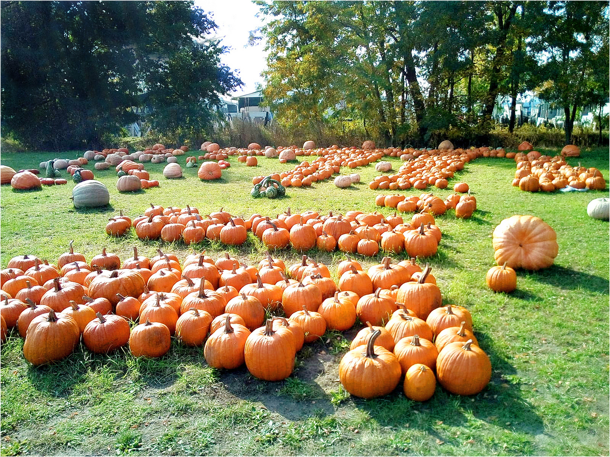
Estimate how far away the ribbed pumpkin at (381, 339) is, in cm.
333.8
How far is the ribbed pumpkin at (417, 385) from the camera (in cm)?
296.7
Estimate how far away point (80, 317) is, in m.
3.854
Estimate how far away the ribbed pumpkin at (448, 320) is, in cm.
361.3
